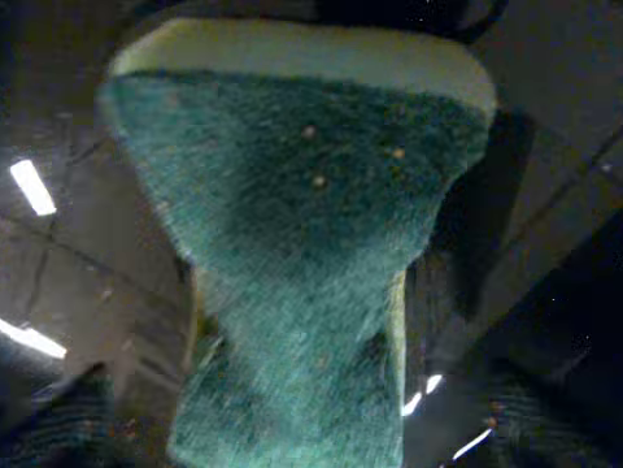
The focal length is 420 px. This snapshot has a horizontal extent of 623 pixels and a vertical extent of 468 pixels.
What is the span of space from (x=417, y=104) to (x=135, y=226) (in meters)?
0.077

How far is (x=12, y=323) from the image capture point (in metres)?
0.130

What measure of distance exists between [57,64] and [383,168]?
74mm

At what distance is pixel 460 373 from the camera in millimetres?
117

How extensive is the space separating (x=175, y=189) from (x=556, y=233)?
0.081 meters

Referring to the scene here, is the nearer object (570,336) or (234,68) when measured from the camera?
(234,68)

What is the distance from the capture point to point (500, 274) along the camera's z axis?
0.328ft

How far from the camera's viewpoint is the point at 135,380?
13.6cm

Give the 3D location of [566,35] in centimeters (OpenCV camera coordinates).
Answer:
(4.5, -3.5, 7.5)

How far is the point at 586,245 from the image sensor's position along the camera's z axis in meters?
0.094

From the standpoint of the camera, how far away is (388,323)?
88 mm

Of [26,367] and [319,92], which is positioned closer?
[319,92]

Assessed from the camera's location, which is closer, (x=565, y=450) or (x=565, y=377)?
(x=565, y=450)

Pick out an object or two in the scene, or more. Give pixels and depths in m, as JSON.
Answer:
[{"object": "green sponge", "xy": [301, 234], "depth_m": 0.074}]

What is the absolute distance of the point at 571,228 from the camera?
0.304 feet

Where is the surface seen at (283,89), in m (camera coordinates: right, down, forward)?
(-0.004, -0.022, 0.064)

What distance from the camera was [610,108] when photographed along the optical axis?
0.263ft

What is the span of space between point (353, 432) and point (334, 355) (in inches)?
0.87
